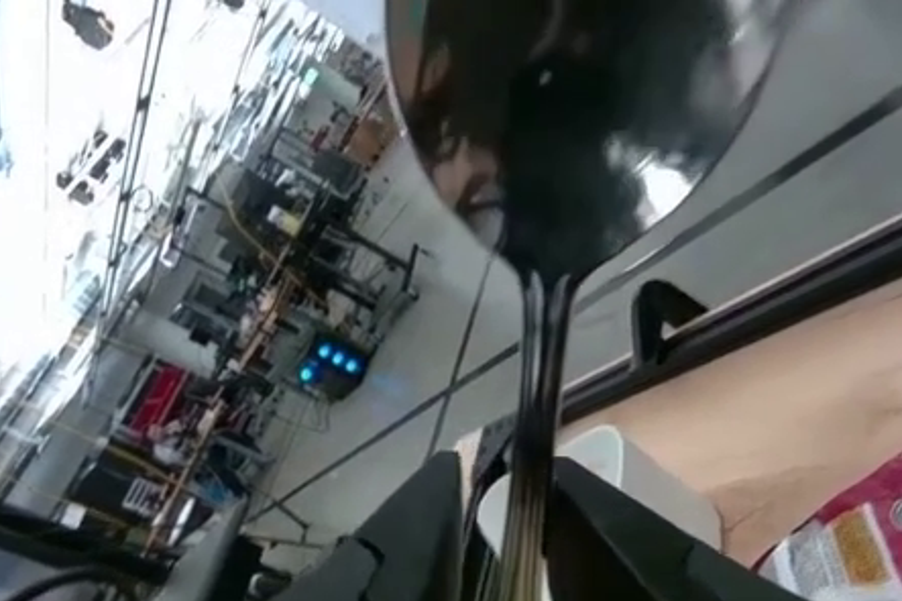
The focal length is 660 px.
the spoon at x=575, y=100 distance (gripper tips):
59mm.
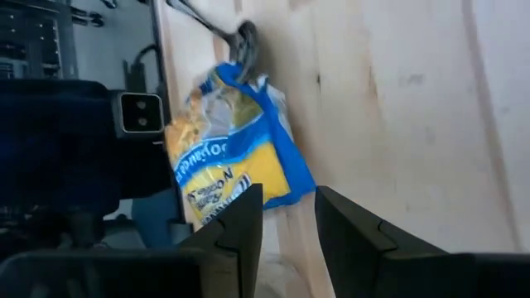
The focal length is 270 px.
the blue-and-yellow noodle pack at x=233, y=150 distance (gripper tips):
57mm.
